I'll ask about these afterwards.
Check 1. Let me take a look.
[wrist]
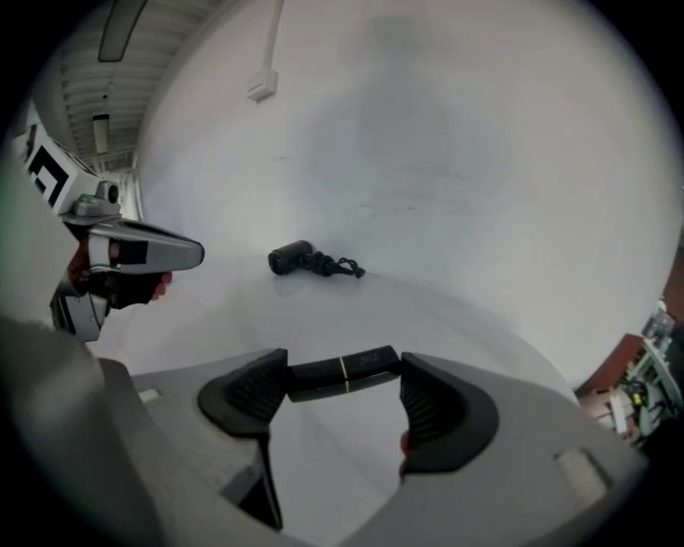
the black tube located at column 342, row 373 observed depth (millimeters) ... 84
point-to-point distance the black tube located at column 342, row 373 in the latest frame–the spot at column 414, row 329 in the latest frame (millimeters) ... 214
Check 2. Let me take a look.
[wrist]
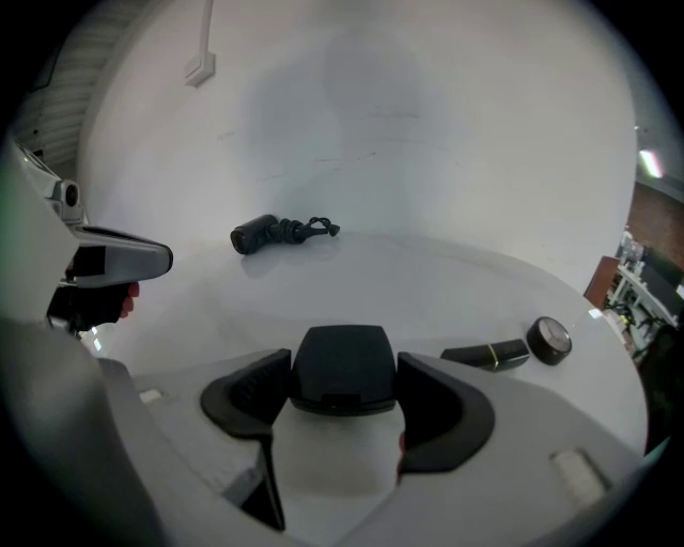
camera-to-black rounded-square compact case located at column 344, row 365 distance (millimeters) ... 100
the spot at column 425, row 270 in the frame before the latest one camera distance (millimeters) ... 373
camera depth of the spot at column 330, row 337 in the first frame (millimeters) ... 244
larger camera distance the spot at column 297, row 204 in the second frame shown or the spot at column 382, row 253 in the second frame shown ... spot at column 297, row 204 in the second frame shown
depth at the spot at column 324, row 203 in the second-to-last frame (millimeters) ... 405
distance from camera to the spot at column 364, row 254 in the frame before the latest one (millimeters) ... 421
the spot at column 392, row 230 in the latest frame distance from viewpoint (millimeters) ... 380
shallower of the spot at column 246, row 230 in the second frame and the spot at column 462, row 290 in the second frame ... spot at column 462, row 290 in the second frame
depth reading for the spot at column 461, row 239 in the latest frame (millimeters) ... 363
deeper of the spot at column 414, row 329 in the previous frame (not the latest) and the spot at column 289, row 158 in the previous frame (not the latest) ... spot at column 289, row 158 in the previous frame (not the latest)
